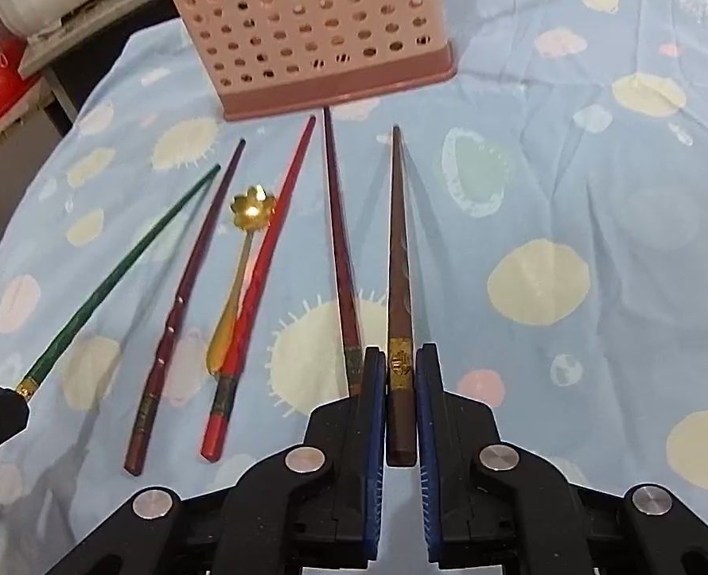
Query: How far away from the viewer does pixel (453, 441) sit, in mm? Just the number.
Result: 82
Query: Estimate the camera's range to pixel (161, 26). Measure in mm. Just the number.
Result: 534
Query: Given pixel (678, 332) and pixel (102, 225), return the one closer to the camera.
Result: pixel (678, 332)
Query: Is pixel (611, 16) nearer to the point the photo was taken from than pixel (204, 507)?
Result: nope
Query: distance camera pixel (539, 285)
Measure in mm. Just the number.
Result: 208
